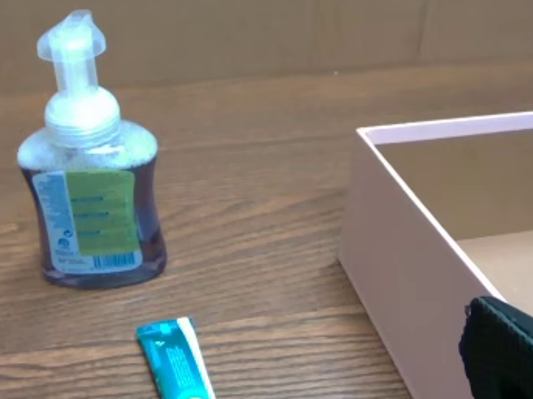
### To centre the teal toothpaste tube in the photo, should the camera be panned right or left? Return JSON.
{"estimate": "left"}

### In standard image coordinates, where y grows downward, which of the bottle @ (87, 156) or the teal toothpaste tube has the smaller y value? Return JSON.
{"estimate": "the bottle"}

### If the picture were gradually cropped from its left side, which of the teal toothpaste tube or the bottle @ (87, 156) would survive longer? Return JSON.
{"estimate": "the teal toothpaste tube"}

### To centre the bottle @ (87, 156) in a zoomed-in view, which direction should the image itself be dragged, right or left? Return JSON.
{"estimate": "right"}

